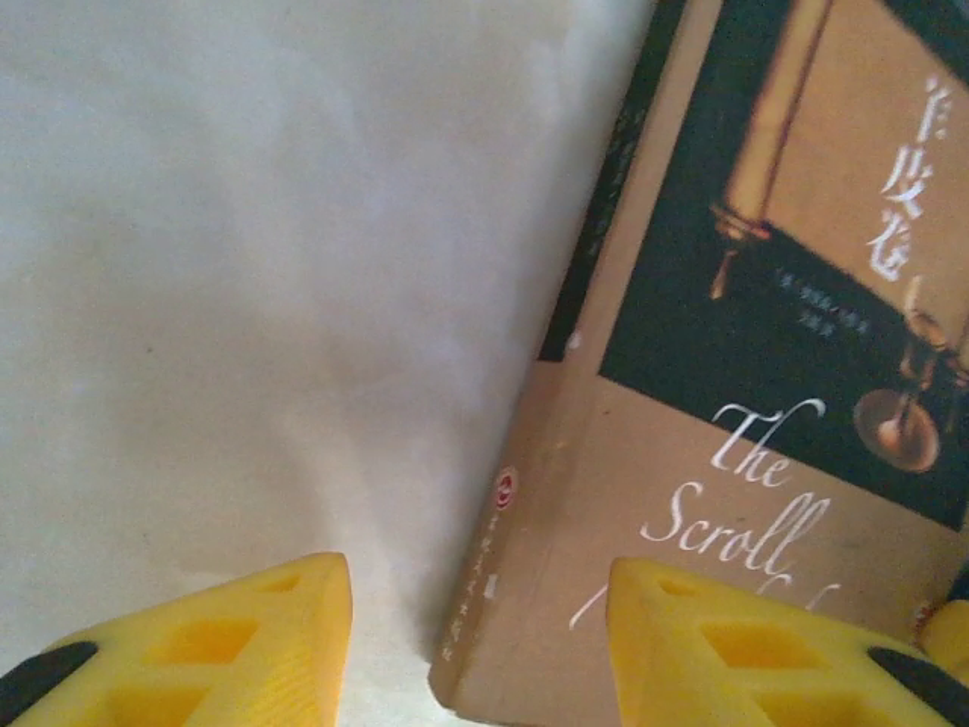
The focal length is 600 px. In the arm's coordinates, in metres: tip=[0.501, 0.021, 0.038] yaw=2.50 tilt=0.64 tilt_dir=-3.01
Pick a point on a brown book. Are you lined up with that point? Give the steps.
Brown book: at (742, 409)
Spot straight below the gripper: (431, 550)
Gap right in the picture ≈ 0.060 m
Gap up in the picture ≈ 0.026 m
Picture right, in the arm's axes = (cos(yaw), sin(yaw)) = (cos(2.50), sin(2.50)) = (-0.801, 0.598)
Picture up, in the arm's axes = (-sin(yaw), cos(yaw)) = (-0.598, -0.801)
Move = gap right · picture right + gap up · picture up = 0.060 · (-0.801, 0.598) + 0.026 · (-0.598, -0.801) = (-0.064, 0.015) m
Goal = tip + move = (0.501, 0.021) + (-0.064, 0.015) = (0.437, 0.036) m
Length of the move = √((-0.064)² + 0.015²) = 0.066 m
Lined up (within 0.02 m)? 0.066 ≥ 0.02, so no
